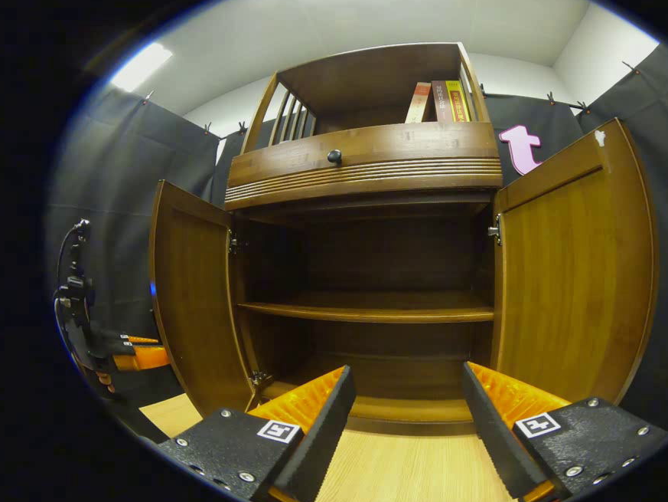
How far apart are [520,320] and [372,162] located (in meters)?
0.35

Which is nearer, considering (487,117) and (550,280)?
(550,280)

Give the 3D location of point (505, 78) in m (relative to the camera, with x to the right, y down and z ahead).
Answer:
(0.810, -1.078, 0.758)

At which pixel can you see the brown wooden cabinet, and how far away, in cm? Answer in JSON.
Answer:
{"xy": [366, 170], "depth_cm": 38.1}

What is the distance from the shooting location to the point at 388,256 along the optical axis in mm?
782

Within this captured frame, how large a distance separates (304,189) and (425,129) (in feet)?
0.78

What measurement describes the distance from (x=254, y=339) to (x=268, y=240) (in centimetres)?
29.6

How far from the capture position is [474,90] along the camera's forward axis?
1.177 ft

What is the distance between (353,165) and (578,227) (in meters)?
0.34

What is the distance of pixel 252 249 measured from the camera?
1.950 ft

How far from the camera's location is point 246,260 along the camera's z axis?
0.57m

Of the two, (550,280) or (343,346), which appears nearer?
(550,280)

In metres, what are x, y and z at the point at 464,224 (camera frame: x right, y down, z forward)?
(0.400, -0.095, 0.684)

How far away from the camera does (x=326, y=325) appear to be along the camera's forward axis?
872 mm

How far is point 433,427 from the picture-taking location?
0.45m

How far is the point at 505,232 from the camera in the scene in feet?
0.95

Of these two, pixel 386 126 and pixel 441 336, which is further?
pixel 441 336

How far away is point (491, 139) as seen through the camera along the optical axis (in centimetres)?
30.6
